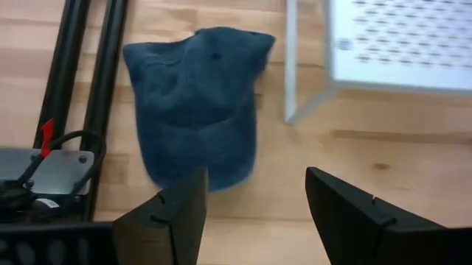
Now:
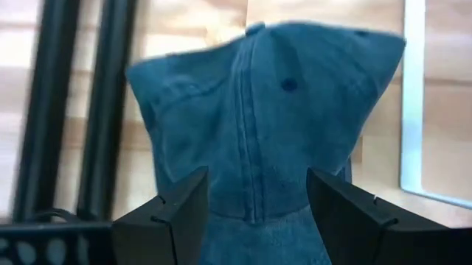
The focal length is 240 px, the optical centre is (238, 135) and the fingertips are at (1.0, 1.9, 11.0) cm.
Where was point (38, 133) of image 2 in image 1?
[58, 90]
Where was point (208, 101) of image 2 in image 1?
[170, 69]
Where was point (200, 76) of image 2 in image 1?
[166, 57]
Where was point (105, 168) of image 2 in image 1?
[103, 112]
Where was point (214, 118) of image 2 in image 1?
[174, 77]
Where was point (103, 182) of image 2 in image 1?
[101, 120]
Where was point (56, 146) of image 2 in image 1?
[69, 99]
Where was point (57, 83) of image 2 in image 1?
[72, 59]
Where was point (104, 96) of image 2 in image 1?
[104, 68]
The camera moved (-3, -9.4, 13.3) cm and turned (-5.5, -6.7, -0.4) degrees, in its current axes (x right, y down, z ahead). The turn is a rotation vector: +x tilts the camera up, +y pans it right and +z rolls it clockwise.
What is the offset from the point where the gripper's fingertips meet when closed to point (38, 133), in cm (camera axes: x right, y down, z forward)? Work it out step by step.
Match in image 1: (58, 90)
Lens distortion: small
Corrected for the turn = (58, 90) rotated by (5.5, 6.7, 0.4) degrees = (96, 69)
Parallax in y = 69 − 133 = -64 px
Pixels from centre = 69 − 135 = -66 px
Depth = (focal length × move down − pixels from centre × move ahead) / parallax = (240 × (-9.4) − (-66) × 13.3) / (-64) = (-2256 − (-877.8)) / (-64) = -1378.2 / (-64) = 21.5 cm
Right of the camera ≈ -18.1 cm
Down from the camera ≈ -0.2 cm
Offset = (right, down, depth) − fingertips = (-18.1, -0.2, 21.5) − (1.0, 1.9, 11.0) = (-19.1, -2.1, 10.5) cm
If I closed now, would that point be between the fingertips? no
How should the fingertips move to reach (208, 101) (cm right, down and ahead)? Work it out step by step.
Match in image 1: (170, 69)
Lens distortion: small
Corrected for the turn = (170, 69) rotated by (5.5, 6.7, 0.4) degrees = (198, 45)
Parallax in y = 45 − 101 = -56 px
Pixels from centre = 45 − 135 = -90 px
Depth = (focal length × move down − pixels from centre × move ahead) / parallax = (240 × (-9.4) − (-90) × 13.3) / (-56) = (-2256 − (-1197)) / (-56) = -1059 / (-56) = 18.9 cm
Right of the camera = (x − centre x) × depth / focal length = (208 − 238) × 18.9 / 240 = -2.4 cm
Down from the camera = (y − centre y) × depth / focal length = (101 − 135) × 18.9 / 240 = -2.7 cm
Offset = (right, down, depth) − fingertips = (-2.4, -2.7, 18.9) − (1.0, 1.9, 11.0) = (-3.4, -4.6, 7.9) cm
If I closed now, would that point be between the fingertips? no
